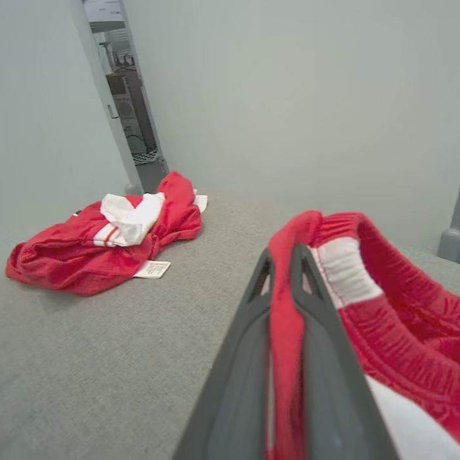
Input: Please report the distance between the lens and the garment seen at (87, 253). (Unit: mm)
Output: 338 millimeters
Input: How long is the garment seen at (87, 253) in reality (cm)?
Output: 20.7 centimeters
